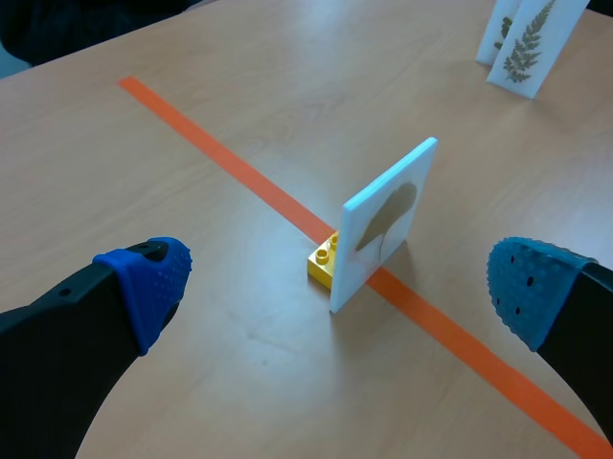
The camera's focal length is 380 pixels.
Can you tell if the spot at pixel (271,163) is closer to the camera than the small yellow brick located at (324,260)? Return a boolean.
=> False
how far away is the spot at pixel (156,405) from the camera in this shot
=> Roughly 22.4 cm.
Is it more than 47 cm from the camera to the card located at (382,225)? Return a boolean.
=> False
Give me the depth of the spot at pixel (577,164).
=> Roughly 34.9 cm.
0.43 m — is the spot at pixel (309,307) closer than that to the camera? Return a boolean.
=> True
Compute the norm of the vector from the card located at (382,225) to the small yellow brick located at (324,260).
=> Roughly 5.2 cm.
